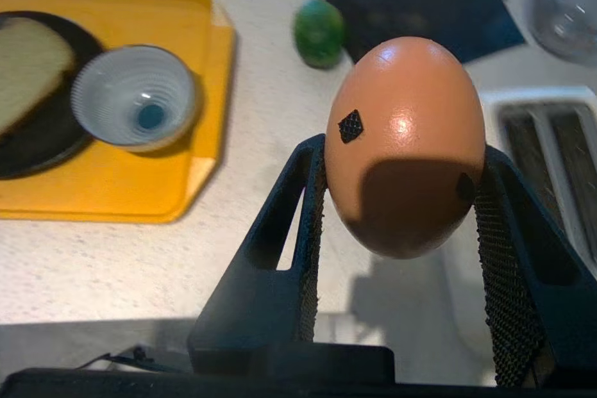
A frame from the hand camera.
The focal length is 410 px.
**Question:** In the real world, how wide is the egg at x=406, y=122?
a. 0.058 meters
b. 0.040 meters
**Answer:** b.

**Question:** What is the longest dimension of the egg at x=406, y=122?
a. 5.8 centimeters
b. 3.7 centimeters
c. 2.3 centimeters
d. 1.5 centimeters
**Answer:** a.

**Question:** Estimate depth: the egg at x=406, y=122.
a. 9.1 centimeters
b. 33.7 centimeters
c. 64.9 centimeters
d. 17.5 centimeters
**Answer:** a.

